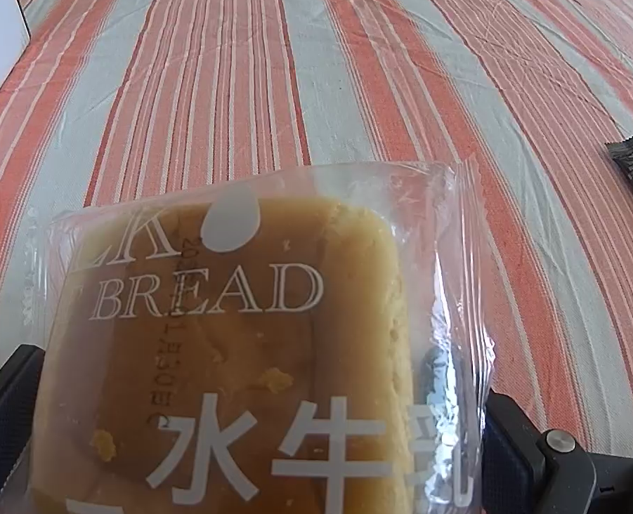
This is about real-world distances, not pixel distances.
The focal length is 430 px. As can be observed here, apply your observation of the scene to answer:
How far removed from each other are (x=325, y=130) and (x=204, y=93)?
5.8 cm

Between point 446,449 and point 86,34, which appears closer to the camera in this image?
point 446,449

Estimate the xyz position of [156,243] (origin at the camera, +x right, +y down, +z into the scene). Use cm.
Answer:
(-3.3, -0.3, 8.6)

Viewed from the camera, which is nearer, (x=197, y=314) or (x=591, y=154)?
(x=197, y=314)

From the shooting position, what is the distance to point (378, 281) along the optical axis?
0.08 metres

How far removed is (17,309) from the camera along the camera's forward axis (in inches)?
4.53

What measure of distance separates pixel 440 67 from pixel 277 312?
0.19 m

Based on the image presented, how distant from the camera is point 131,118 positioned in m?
0.17

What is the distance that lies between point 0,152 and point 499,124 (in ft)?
0.76

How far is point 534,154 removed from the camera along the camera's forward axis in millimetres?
178

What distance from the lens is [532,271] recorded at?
143mm

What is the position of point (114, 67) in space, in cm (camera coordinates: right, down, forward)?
(-10.0, -9.7, 18.8)

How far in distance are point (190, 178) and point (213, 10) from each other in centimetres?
14.0

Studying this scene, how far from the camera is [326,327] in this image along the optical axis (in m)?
0.07

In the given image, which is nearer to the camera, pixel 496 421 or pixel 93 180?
pixel 496 421

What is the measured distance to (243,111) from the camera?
0.570 ft

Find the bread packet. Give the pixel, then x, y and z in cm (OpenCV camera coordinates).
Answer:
(228, 373), at (-1.4, 2.0, 7.0)

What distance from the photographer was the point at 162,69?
0.19 m
